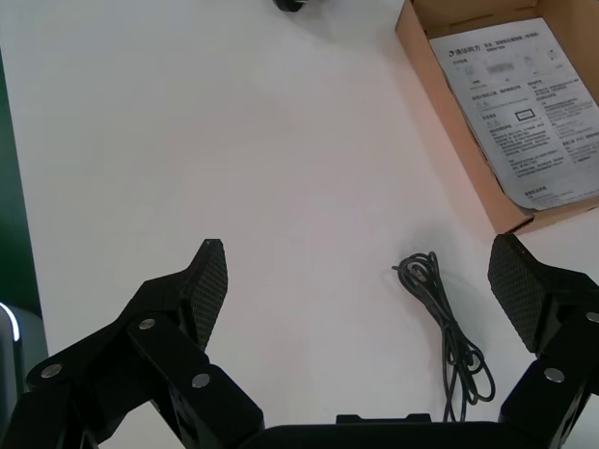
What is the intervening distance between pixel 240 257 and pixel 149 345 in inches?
9.61

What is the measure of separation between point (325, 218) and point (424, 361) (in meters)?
0.139

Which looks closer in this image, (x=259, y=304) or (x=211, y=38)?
(x=259, y=304)

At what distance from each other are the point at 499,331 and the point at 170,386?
0.311 meters

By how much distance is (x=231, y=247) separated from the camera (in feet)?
1.115

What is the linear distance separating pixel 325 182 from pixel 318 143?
0.129 ft

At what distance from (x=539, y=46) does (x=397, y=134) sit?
0.669 feet

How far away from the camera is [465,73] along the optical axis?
16.24 inches

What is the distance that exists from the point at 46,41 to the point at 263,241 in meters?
0.273

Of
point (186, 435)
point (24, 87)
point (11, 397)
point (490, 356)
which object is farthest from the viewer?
point (11, 397)

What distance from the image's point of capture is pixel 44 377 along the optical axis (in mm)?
89

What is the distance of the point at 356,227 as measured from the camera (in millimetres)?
352

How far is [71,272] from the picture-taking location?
32.5 cm

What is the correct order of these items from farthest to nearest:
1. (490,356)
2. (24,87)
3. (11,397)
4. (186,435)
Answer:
1. (11,397)
2. (24,87)
3. (490,356)
4. (186,435)

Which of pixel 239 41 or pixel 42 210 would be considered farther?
pixel 239 41

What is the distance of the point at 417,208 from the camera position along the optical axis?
14.23 inches

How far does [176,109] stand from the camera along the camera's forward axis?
381mm

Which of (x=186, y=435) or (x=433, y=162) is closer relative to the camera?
(x=186, y=435)

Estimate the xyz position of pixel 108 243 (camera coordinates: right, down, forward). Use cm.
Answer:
(-14.6, 1.5, 33.5)

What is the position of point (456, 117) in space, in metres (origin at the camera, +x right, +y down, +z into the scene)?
(0.138, -0.094, 0.360)

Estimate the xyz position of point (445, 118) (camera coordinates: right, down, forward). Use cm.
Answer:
(13.6, -9.9, 38.3)

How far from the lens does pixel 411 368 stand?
31.4 cm

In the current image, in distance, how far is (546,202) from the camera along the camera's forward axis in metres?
0.370
